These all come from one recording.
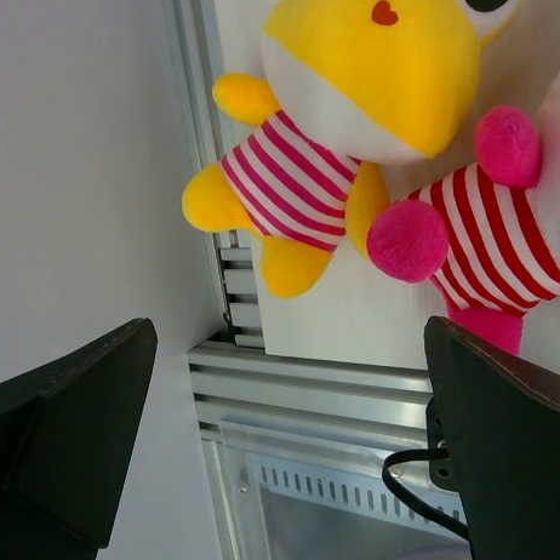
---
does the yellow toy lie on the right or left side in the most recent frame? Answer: right
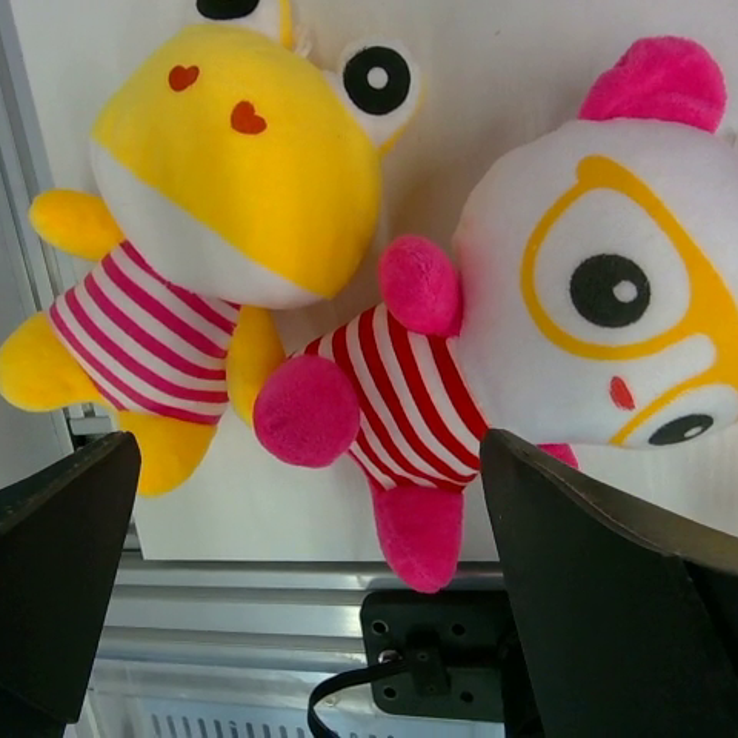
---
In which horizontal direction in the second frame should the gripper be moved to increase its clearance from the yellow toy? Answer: right
